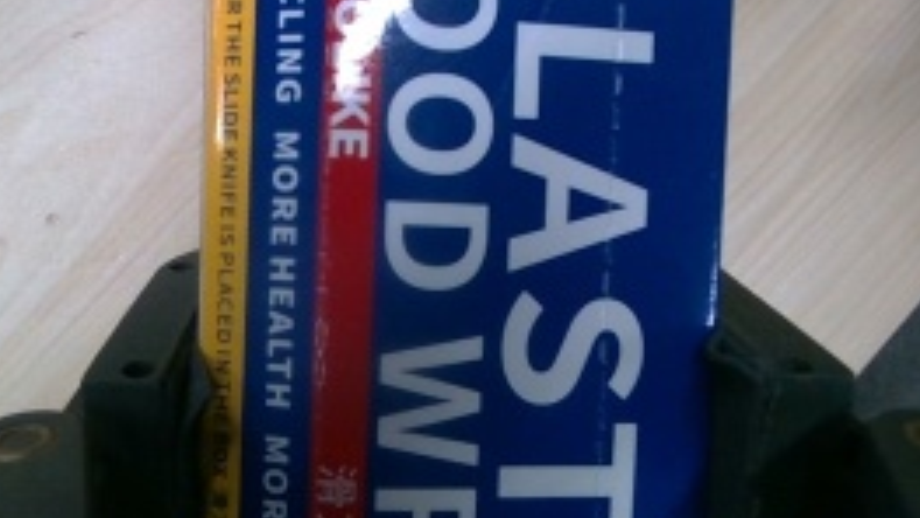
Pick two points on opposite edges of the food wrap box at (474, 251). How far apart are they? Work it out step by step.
Actual span ≈ 5.3 cm
Edges: (206, 244), (716, 258)
Span in the image = √((716 − 206)² + (258 − 244)²) = 510 px
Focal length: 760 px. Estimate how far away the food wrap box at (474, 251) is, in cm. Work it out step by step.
Depth = focal length × actual span / span in the image = 760 × 5.3 / 510 = 7.9 cm
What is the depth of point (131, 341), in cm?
7.7
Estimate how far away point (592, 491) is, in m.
0.08
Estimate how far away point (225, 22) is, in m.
0.07
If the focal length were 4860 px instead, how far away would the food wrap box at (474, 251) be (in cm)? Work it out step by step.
Depth = focal length × actual span / span in the image = 4860 × 5.3 / 510 = 50.5 cm
